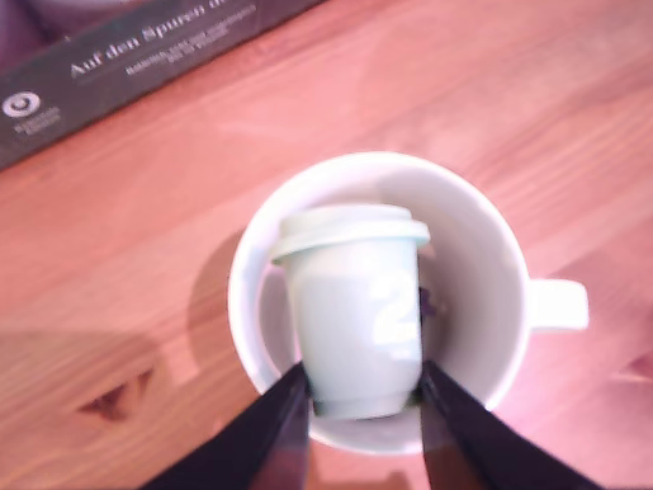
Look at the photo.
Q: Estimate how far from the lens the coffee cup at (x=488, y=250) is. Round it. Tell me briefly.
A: Roughly 17 cm from the viewpoint.
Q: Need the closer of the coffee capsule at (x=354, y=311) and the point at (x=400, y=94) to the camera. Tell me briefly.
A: That would be the coffee capsule at (x=354, y=311).
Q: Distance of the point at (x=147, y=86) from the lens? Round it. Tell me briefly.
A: Somewhere near 24 cm.
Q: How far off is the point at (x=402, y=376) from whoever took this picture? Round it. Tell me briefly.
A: Around 12 cm.
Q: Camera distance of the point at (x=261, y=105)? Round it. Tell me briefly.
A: Close to 25 cm.
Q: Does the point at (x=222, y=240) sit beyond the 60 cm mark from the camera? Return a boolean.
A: false
